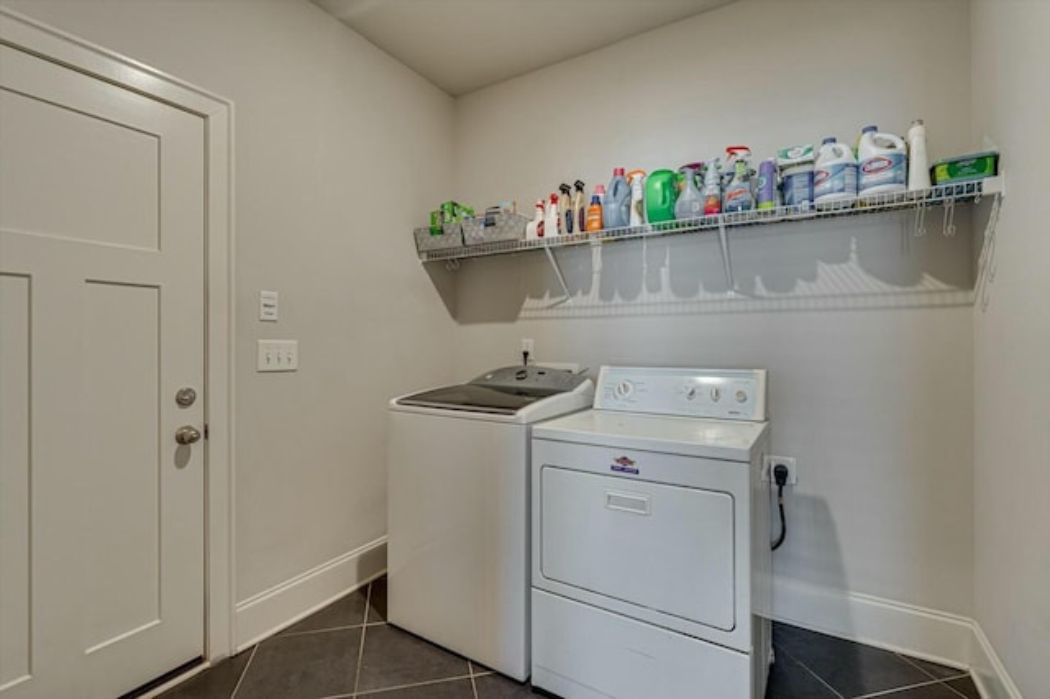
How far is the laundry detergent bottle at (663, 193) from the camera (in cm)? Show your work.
Edge pixels: (661, 169), (661, 222)
Real span ≈ 22.2 cm
Span in pixels = 222 − 169 = 53 px
Focal length ≈ 490 px
Depth = focal length × real span / span in pixels = 490 × 22.2 / 53 = 205.2 cm
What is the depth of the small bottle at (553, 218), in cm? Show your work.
Edge pixels: (552, 193), (552, 237)
Real span ≈ 21.5 cm
Span in pixels = 237 − 193 = 44 px
Depth = focal length × real span / span in pixels = 490 × 21.5 / 44 = 239.4 cm
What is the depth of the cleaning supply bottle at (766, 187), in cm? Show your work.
Edge pixels: (767, 159), (766, 210)
Real span ≈ 18.9 cm
Span in pixels = √((767 − 766)² + (210 − 159)²) = 51 px
Depth = focal length × real span / span in pixels = 490 × 18.9 / 51 = 181.6 cm
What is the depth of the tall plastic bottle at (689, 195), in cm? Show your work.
Edge pixels: (688, 164), (688, 220)
Real span ≈ 22.0 cm
Span in pixels = 220 − 164 = 56 px
Depth = focal length × real span / span in pixels = 490 × 22.0 / 56 = 192.5 cm
